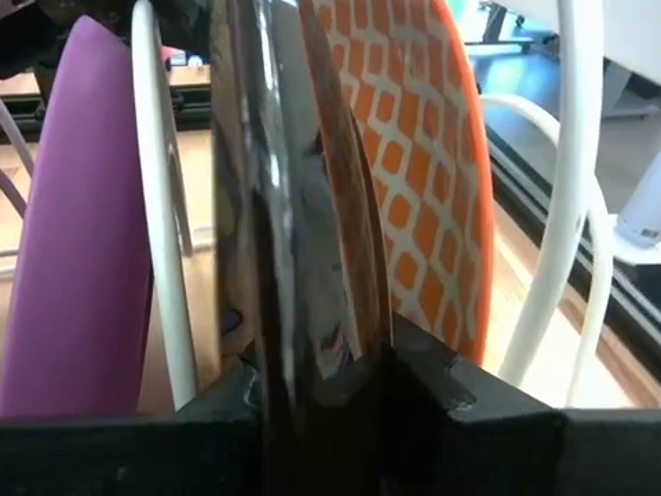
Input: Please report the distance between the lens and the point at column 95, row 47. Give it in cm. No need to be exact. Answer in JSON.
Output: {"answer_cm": 11}
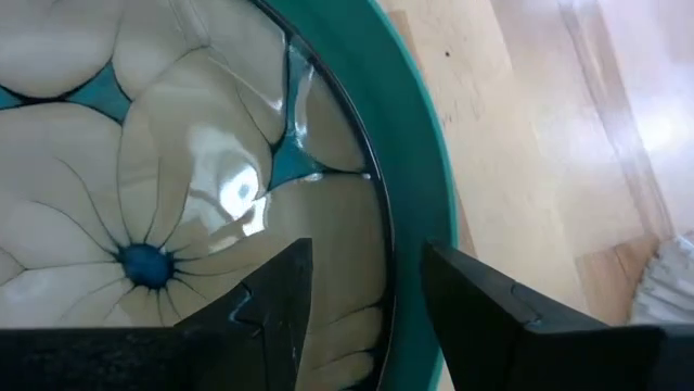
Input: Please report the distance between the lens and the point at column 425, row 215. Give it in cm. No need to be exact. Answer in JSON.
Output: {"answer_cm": 11}
